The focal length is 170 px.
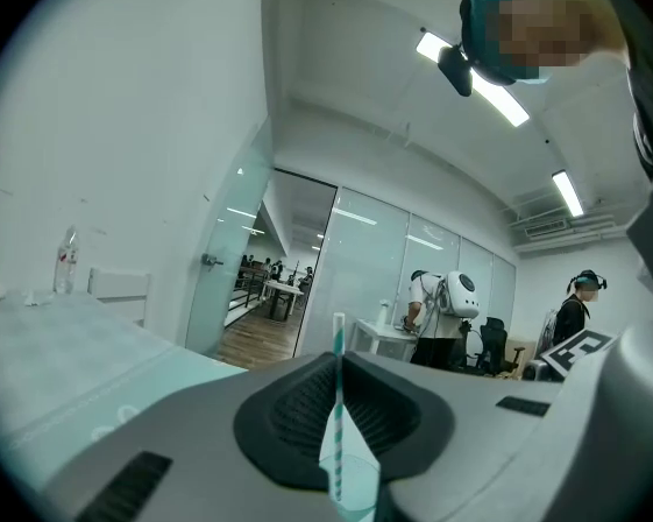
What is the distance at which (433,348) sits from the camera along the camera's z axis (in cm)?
138.1

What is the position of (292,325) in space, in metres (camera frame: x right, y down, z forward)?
(-0.750, 1.418, 3.705)

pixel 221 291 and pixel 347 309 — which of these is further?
pixel 347 309

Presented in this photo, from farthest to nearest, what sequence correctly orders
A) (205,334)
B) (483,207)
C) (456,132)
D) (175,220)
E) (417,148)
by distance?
1. (483,207)
2. (417,148)
3. (456,132)
4. (205,334)
5. (175,220)

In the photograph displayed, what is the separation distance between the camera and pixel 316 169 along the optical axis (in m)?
2.16

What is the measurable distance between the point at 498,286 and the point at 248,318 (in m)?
5.19

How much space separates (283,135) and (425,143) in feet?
6.81

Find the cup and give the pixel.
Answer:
[355, 484]

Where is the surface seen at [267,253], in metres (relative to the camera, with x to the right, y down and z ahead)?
(-1.341, -0.172, 3.877)

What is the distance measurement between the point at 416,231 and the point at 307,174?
1.69 m

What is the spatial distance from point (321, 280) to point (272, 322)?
2206 millimetres

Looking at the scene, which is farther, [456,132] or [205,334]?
[456,132]

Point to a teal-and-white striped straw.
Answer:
[339,374]

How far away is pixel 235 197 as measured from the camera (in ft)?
4.33

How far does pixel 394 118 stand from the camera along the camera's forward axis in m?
1.91

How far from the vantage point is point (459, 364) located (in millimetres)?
1728

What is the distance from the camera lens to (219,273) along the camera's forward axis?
1.39 m

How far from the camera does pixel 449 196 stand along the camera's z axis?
2535 mm

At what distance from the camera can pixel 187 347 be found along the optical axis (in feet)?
3.35
